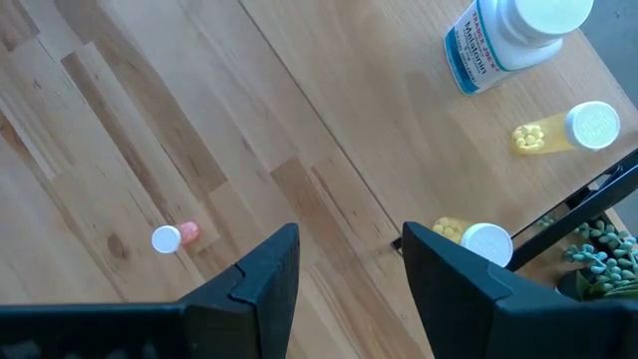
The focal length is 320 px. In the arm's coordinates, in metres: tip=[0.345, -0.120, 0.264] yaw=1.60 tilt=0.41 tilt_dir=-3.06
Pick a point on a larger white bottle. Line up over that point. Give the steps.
Larger white bottle: at (513, 31)
Where the gripper would land: (338, 209)
Gap right in the image ~ 0.083 m
Gap up in the image ~ 0.098 m
Image right, in the arm's axes = (cos(yaw), sin(yaw)) = (cos(1.60), sin(1.60)) = (-0.029, 1.000)
Image up, in the arm's axes = (-sin(yaw), cos(yaw)) = (-1.000, -0.029)
Move = gap right * image right + gap up * image up = 0.083 * (-0.029, 1.000) + 0.098 * (-1.000, -0.029) = (-0.100, 0.080) m
Target = tip + move = (0.345, -0.120) + (-0.100, 0.080) = (0.245, -0.040) m
Length of the move = sqrt((-0.100)**2 + 0.080**2) = 0.128 m
Lined up before the move (within 0.02 m)? 0.128 >= 0.02, so no
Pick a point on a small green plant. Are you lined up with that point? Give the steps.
Small green plant: at (615, 249)
Where the gripper would land: (338, 209)
Gap right in the image ~ 0.297 m
Gap up in the image ~ -0.040 m
Image right, in the arm's axes = (cos(yaw), sin(yaw)) = (cos(1.60), sin(1.60)) = (-0.029, 1.000)
Image up, in the arm's axes = (-sin(yaw), cos(yaw)) = (-1.000, -0.029)
Move = gap right * image right + gap up * image up = 0.297 * (-0.029, 1.000) + (-0.040) * (-1.000, -0.029) = (0.031, 0.298) m
Target = tip + move = (0.345, -0.120) + (0.031, 0.298) = (0.376, 0.178) m
Length of the move = sqrt(0.031**2 + 0.298**2) = 0.300 m
Lined up (within 0.02 m)? 0.300 >= 0.02, so no
